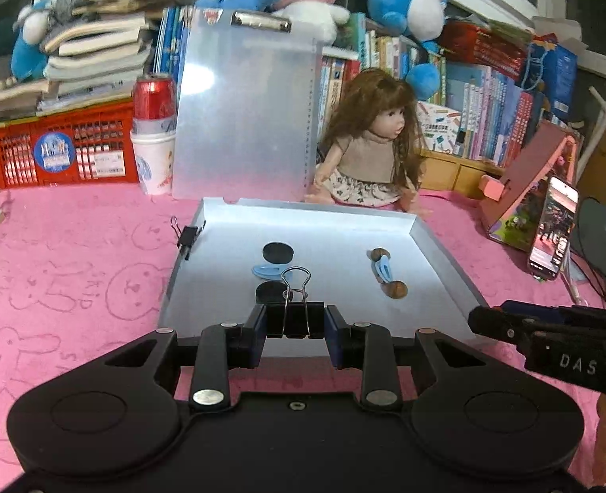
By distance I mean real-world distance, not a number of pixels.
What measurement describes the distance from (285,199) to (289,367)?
0.999 feet

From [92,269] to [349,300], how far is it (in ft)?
0.910

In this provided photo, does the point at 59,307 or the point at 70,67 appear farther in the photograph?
the point at 70,67

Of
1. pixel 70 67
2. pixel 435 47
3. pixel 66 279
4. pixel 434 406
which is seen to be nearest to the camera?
pixel 434 406

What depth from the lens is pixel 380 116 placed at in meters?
0.406

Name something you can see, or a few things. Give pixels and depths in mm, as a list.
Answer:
- shallow grey metal tray (437, 244): 356 mm
- long-haired doll (368, 149): 454 mm

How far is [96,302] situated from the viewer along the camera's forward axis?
230mm

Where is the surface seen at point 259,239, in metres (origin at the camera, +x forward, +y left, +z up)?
(0.349, 0.051, 0.008)

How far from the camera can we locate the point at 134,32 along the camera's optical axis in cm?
30.2

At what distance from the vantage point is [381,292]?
306 millimetres

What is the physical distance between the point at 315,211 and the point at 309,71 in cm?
24.7

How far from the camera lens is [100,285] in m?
0.247

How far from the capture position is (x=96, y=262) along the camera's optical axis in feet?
0.891

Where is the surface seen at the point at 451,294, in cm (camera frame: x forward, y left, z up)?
(31.7, -17.5, -5.7)

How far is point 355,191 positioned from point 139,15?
472 mm

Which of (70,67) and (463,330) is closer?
(463,330)

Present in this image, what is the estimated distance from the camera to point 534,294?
1.134 ft

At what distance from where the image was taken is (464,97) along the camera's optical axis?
50.8 cm
